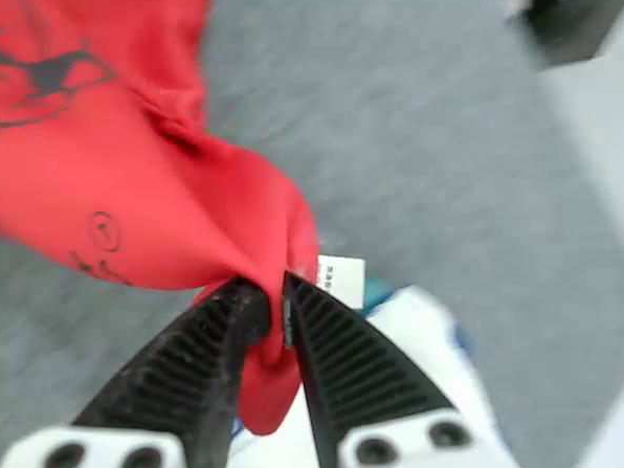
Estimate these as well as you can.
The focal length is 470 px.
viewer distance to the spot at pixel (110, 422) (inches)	3.2
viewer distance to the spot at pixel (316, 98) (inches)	12.4
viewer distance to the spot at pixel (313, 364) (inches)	4.0
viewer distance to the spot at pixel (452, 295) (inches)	15.7
